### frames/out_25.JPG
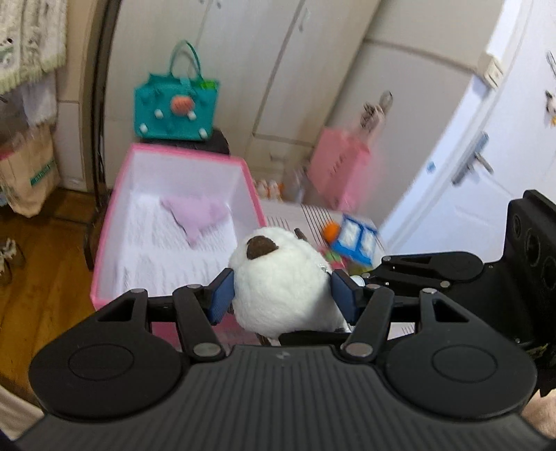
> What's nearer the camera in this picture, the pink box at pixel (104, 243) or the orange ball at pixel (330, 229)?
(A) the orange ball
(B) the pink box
(B) the pink box
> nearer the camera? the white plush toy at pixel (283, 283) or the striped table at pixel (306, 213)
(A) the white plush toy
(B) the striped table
(A) the white plush toy
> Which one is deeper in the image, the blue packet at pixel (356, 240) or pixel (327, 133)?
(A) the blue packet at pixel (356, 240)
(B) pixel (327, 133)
(B) pixel (327, 133)
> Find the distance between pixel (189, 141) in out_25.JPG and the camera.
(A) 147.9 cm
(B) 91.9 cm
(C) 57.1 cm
(B) 91.9 cm
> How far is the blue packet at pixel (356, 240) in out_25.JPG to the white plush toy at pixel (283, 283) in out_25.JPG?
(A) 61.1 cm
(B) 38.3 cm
(B) 38.3 cm
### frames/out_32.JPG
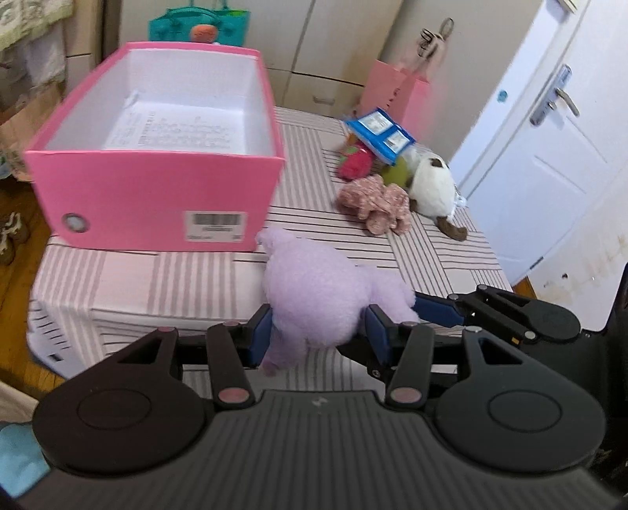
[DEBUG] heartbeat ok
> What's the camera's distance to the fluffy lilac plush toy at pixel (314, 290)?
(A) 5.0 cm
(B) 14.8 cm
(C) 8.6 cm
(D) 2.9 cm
(B) 14.8 cm
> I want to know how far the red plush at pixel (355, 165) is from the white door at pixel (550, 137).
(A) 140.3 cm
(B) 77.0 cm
(B) 77.0 cm
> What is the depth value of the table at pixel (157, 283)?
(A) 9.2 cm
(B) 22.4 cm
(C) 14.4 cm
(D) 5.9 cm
(B) 22.4 cm
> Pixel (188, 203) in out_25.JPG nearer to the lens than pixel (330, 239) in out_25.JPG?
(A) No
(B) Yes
(B) Yes
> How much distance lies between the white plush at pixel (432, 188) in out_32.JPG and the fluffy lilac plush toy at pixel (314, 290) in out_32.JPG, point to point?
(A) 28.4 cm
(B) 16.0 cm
(A) 28.4 cm
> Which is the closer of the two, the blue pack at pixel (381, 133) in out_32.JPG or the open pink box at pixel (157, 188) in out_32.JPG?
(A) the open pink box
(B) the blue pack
(A) the open pink box
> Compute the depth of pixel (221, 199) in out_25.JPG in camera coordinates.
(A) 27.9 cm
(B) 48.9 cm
(B) 48.9 cm
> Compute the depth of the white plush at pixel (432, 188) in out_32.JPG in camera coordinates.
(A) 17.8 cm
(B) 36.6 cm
(B) 36.6 cm
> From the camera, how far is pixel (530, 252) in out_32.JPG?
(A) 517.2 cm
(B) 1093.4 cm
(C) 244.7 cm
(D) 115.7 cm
(D) 115.7 cm
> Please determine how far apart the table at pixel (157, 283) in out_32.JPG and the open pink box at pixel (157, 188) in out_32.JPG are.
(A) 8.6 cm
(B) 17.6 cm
(A) 8.6 cm
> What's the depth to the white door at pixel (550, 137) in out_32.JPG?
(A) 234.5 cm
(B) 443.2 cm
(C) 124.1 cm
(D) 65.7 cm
(D) 65.7 cm
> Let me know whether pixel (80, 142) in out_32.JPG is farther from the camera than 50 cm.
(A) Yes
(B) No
(B) No
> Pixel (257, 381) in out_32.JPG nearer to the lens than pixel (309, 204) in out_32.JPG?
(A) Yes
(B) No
(A) Yes
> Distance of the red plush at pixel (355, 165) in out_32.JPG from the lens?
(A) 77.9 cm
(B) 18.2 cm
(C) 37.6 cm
(C) 37.6 cm
